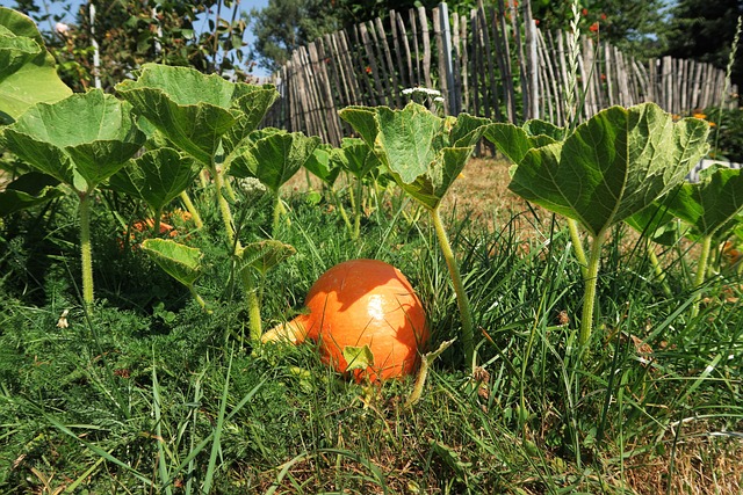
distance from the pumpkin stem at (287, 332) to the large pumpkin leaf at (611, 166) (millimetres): 548
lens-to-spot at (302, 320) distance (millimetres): 1181
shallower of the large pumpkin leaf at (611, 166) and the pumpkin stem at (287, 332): large pumpkin leaf
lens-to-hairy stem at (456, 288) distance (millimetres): 1066
